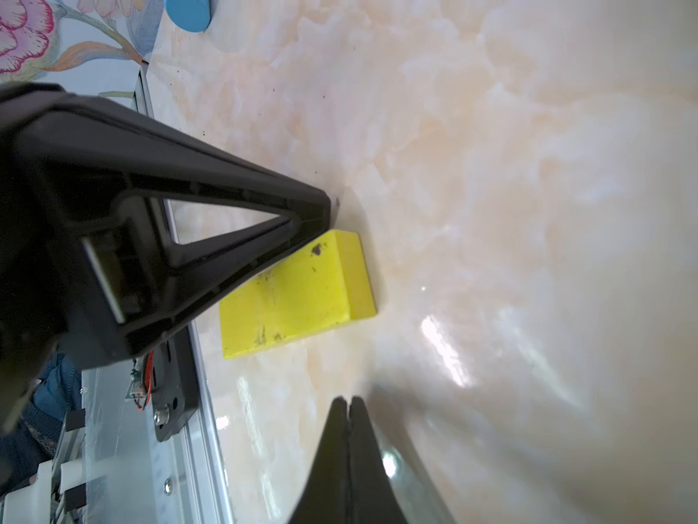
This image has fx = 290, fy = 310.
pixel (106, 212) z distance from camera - 0.068 m.
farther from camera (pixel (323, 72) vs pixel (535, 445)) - Pixel (323, 72).
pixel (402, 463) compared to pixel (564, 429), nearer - Pixel (564, 429).
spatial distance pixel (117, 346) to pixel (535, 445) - 0.109 m.
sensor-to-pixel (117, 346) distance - 0.082 m.
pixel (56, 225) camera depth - 0.064 m.
